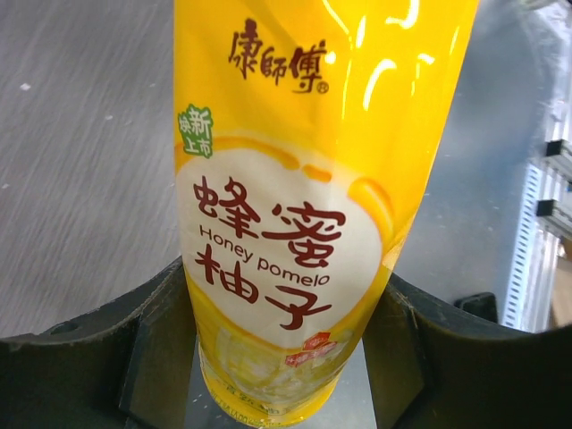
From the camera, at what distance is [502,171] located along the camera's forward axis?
55.7 cm

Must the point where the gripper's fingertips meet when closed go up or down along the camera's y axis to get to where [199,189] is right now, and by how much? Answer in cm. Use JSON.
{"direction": "up", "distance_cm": 2.5}

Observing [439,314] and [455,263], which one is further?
[455,263]

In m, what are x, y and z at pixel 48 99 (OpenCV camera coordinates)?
(-0.193, -0.095, 0.281)

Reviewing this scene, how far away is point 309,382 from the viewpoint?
115mm

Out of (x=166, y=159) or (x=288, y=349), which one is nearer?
(x=288, y=349)

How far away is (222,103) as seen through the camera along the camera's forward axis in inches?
2.83

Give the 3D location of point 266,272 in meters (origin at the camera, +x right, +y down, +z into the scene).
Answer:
(-0.005, 0.013, 0.084)

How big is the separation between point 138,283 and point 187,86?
10.54 inches

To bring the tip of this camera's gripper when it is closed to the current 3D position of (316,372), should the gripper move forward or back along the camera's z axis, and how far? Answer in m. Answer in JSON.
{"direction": "back", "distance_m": 0.038}

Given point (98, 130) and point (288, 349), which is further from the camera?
point (98, 130)

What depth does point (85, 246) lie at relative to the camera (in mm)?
287

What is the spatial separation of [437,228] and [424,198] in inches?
1.80

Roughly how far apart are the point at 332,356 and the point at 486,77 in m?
0.598

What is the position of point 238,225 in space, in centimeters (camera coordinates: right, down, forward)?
(-1.1, 0.2, 8.1)

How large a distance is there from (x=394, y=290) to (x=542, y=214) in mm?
633

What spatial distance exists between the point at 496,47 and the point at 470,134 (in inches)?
6.77

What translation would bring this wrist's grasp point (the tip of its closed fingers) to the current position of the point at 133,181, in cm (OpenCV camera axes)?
(-13.1, -4.9, 15.8)

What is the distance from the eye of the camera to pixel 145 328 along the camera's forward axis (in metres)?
0.083

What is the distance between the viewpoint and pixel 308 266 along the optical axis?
0.264 feet

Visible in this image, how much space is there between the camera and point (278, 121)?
0.222 feet

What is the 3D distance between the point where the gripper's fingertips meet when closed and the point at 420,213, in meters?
0.366

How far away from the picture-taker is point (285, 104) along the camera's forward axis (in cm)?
6.6

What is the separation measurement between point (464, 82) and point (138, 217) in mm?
495

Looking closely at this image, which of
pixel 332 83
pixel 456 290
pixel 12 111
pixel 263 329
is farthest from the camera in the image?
pixel 456 290

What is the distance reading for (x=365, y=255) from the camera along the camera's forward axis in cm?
8.4

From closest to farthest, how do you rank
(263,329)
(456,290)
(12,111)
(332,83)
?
(332,83) → (263,329) → (12,111) → (456,290)
